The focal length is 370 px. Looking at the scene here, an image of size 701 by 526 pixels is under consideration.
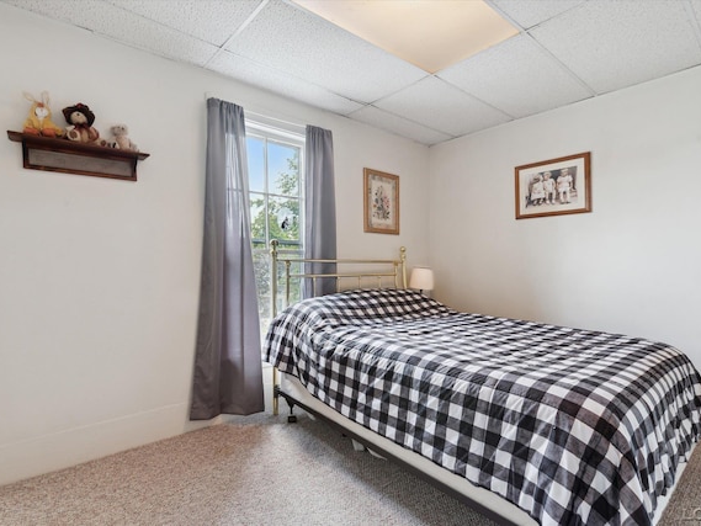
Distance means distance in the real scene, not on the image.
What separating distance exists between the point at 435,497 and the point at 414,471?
0.25 metres

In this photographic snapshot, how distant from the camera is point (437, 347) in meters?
1.85

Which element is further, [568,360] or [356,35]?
[356,35]

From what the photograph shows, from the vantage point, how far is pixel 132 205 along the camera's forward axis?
7.20ft

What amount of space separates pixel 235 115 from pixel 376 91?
106 centimetres

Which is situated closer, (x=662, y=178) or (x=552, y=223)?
(x=662, y=178)

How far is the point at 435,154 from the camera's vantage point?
4029mm

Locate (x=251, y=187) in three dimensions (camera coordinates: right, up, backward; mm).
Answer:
(-759, 576, -2813)

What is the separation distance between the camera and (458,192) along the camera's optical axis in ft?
12.5

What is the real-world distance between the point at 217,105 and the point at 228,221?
771mm

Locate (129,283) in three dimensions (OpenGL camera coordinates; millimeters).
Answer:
(-1327, -126, -2185)

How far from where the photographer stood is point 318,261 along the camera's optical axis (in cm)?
294

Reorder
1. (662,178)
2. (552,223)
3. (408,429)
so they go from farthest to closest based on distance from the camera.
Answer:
1. (552,223)
2. (662,178)
3. (408,429)

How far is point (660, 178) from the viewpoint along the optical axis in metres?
2.64

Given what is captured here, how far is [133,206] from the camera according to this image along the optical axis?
2.20 metres

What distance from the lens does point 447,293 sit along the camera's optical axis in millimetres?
3919

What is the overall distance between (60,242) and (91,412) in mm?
968

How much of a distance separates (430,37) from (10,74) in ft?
7.67

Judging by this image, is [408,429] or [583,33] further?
[583,33]

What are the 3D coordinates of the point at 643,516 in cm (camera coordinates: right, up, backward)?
(81, -70, -104)

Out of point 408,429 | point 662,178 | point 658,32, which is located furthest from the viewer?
point 662,178

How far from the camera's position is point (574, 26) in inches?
80.6

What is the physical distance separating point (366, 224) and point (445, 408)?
220 cm
